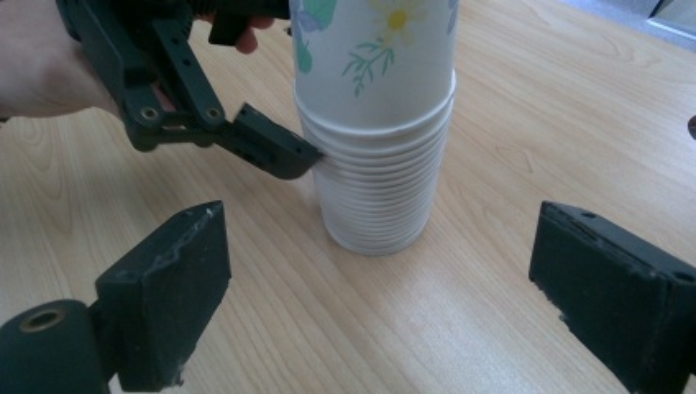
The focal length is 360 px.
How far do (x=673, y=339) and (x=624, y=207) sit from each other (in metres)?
0.21

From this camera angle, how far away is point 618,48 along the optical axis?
0.33 m

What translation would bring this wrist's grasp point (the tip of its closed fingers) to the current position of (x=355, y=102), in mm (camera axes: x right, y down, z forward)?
(-6, -41, 18)

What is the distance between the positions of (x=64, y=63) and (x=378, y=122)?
13.4 centimetres

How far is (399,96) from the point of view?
128 mm

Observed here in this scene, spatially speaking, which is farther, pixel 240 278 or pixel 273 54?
pixel 273 54

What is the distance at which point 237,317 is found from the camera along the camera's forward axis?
0.695 feet

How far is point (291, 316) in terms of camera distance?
210 mm

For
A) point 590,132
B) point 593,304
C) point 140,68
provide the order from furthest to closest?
point 590,132 > point 140,68 > point 593,304

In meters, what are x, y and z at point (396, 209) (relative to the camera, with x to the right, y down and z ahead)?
(0.025, 0.006, 0.181)

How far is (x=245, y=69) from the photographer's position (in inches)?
13.76

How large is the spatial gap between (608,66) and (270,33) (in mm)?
328

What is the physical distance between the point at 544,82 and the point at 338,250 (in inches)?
9.23

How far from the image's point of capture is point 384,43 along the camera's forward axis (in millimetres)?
114

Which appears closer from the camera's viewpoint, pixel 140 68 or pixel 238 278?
pixel 140 68

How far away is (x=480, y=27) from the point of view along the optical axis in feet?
1.19

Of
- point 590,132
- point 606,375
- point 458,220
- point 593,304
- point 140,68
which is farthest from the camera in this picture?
point 590,132

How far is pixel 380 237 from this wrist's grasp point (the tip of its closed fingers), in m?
0.09

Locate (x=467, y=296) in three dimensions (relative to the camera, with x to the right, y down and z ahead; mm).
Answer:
(70, 59, 209)

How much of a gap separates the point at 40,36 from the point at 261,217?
14.8cm

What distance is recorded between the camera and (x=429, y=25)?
11.4cm

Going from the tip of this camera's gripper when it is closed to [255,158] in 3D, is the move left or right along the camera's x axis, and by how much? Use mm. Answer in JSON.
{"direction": "left", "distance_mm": 49}

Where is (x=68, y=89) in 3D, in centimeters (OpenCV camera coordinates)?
(-12.3, -4.7, 15.6)

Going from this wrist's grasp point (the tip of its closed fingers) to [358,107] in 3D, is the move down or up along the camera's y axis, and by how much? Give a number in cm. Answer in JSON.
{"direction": "up", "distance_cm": 3.9}

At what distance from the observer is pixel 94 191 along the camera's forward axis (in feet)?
0.91

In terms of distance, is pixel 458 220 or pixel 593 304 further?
pixel 458 220

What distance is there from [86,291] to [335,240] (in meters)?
0.17
